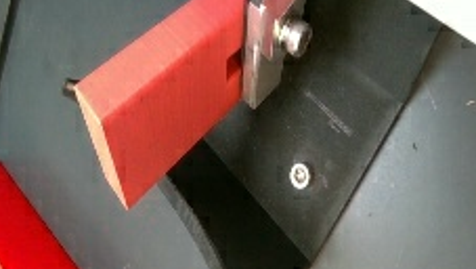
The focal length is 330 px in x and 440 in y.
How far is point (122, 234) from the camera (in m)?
0.25
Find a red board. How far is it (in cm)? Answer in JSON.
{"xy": [152, 101], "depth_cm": 10.8}
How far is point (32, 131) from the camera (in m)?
0.32
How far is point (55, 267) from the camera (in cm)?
26.9
